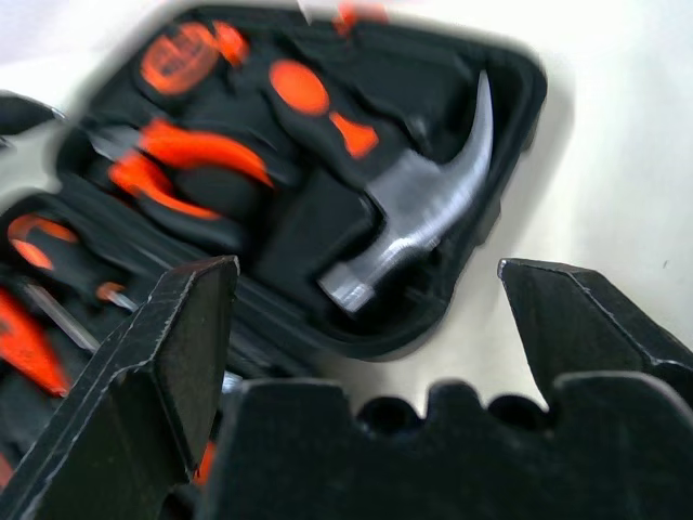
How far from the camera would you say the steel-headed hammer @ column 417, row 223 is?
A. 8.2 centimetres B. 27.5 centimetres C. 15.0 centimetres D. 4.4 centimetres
C. 15.0 centimetres
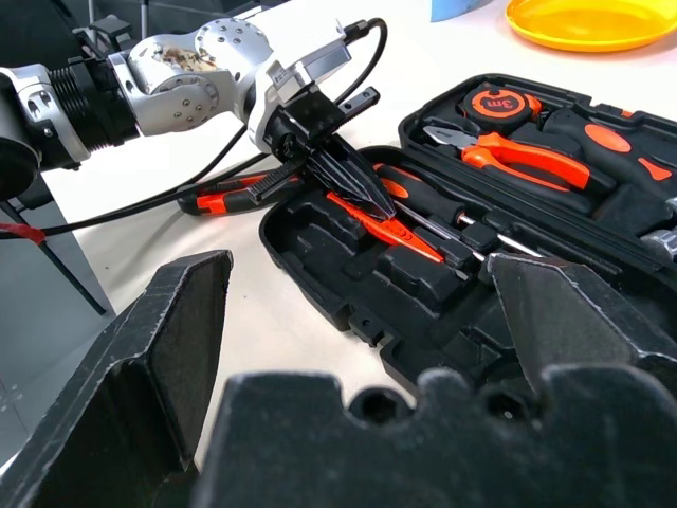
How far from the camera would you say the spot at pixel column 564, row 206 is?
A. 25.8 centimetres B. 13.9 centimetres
A. 25.8 centimetres
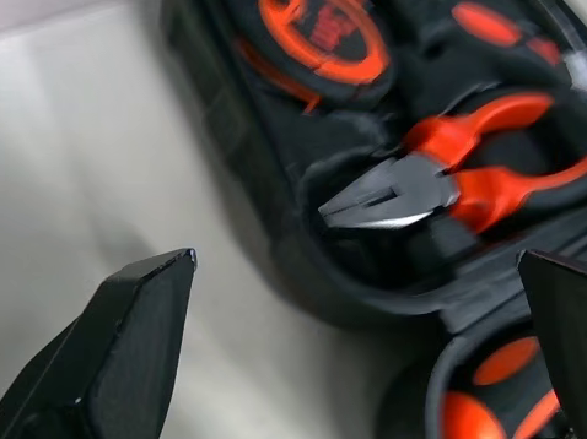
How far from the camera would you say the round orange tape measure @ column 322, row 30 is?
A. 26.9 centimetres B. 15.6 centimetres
B. 15.6 centimetres
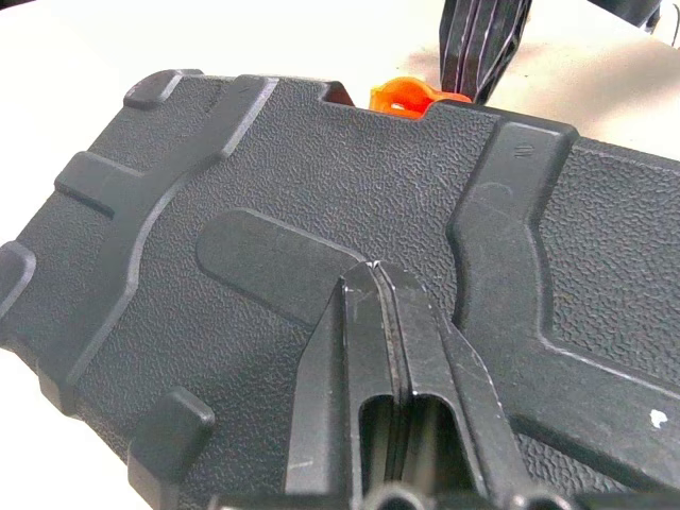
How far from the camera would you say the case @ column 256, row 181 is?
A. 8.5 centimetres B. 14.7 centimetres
B. 14.7 centimetres
